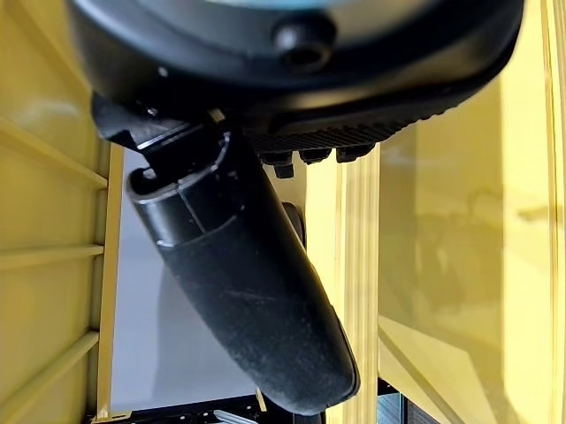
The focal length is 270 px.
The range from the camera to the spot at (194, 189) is 6.1 cm.
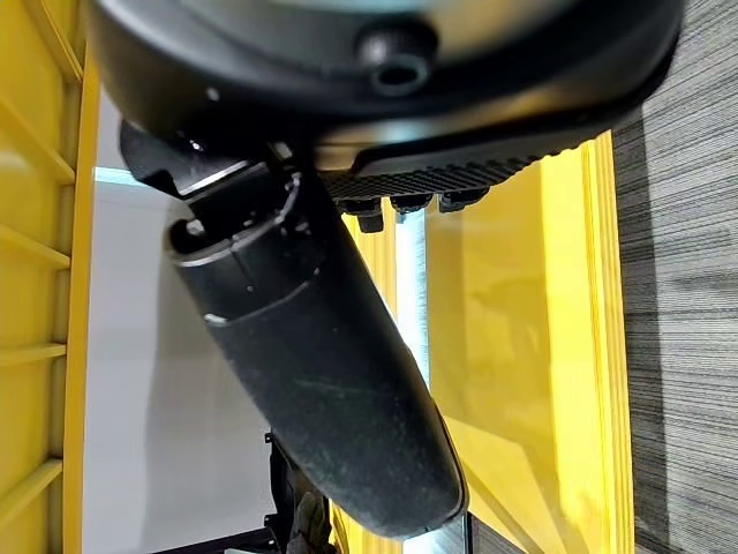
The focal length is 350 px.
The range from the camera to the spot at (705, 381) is 56.6 cm.
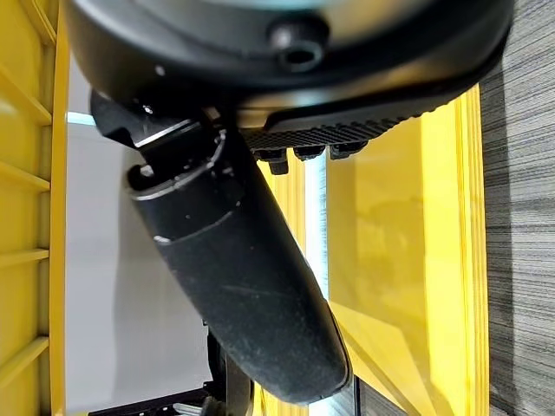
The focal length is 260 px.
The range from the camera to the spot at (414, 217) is 59.5 cm.
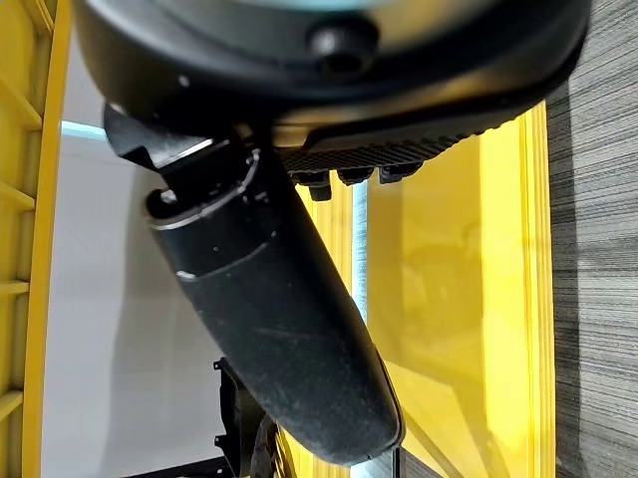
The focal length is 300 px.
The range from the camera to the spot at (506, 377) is 51.8 cm.
